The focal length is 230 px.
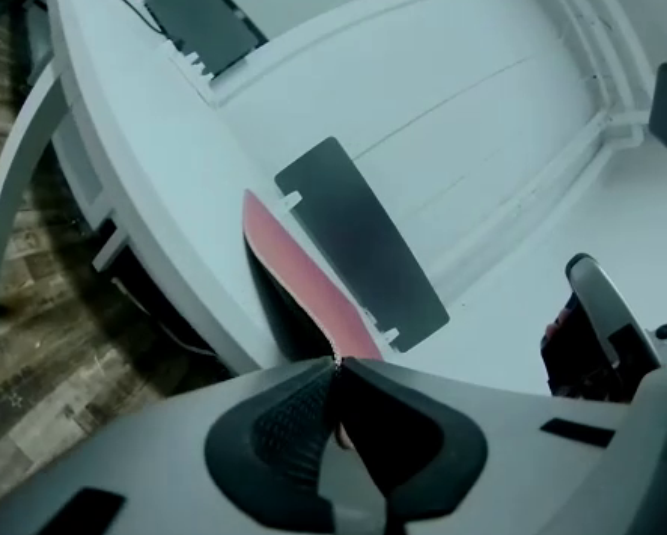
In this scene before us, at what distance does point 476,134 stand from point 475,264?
56.9 cm

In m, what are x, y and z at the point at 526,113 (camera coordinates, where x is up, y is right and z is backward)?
(0.723, 0.939, -0.749)

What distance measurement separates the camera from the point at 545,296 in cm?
81.9

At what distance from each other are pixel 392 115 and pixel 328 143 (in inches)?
12.55

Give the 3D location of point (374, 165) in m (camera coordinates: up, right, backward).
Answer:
(0.383, 0.153, -0.789)

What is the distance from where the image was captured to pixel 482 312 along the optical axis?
956 mm

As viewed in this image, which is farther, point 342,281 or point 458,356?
point 458,356

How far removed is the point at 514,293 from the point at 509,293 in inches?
0.86

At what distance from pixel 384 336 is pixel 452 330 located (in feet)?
1.267

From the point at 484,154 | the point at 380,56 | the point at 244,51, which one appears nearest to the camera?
the point at 244,51

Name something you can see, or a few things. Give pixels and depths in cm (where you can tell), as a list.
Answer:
- white bench (142, 113)
- dark flat panel (360, 243): 74.5 cm
- desk mat (303, 278)

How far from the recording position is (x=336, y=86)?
69.1 cm

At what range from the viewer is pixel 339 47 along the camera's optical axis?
641 millimetres

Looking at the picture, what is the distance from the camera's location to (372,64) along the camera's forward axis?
0.670 m

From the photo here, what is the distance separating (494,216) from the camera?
0.795m

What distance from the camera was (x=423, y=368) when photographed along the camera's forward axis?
3.079 ft

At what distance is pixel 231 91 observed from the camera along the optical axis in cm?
64.4

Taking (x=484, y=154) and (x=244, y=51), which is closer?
(x=244, y=51)
